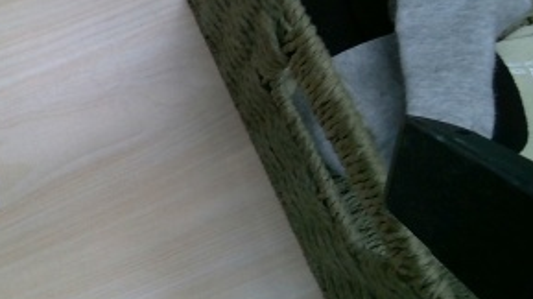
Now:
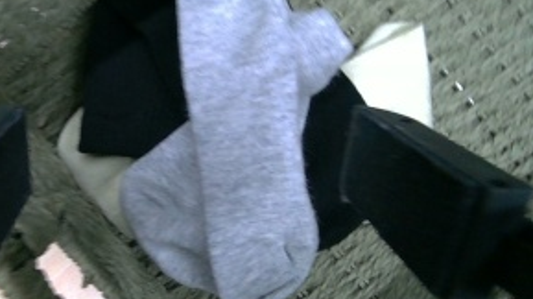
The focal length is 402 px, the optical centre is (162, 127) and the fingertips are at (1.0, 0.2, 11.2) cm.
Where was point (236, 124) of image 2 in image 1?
[440, 28]
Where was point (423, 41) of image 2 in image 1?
out of view
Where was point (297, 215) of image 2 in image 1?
[485, 103]
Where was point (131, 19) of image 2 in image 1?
out of view
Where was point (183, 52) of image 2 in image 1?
out of view
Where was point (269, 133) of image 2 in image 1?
[472, 36]
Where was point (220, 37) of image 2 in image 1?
out of view
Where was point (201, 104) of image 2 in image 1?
[410, 10]
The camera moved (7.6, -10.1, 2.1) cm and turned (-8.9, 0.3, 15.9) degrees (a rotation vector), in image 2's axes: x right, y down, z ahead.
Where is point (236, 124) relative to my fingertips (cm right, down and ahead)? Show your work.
Same point in image 1: (440, 28)
Lens distortion: small
With the camera's turn undone = (440, 28) rotated by (8.9, -0.3, -15.9) degrees = (407, -119)
Disparity in y = -119 - 124 = -243 px
Pixels from centre = -119 - 127 = -246 px
Depth = (focal length · move down - pixels from centre · move ahead) / disparity = (402 · (-10.1) - (-246) · 2.1) / (-243) = (-4060.2 - (-516.6)) / (-243) = -3543.6 / (-243) = 14.6 cm
Right of the camera = (x - centre x) · depth / focal length = (236 - 162) · 14.6 / 402 = 2.7 cm
Down from the camera = (y - centre y) · depth / focal length = (124 - 127) · 14.6 / 402 = -0.1 cm
From the fingertips = (right, down, depth) - fingertips = (2.7, -0.1, 14.6) - (1.0, 0.2, 11.2) = (1.7, -0.3, 3.4) cm
If I closed now, would that point be between the fingertips? no
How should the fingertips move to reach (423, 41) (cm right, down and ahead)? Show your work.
Same point in image 1: out of view, so can't triangulate
Depth ≈ 18.9 cm
Right of the camera = (x - centre x) · depth / focal length = (423 - 162) · 18.9 / 402 = 12.3 cm
Down from the camera = (y - centre y) · depth / focal length = (41 - 127) · 18.9 / 402 = -4.0 cm
From the fingertips = (right, down, depth) - fingertips = (12.3, -4.0, 18.9) - (1.0, 0.2, 11.2) = (11.3, -4.2, 7.7) cm
If I closed now, would that point be between the fingertips? no
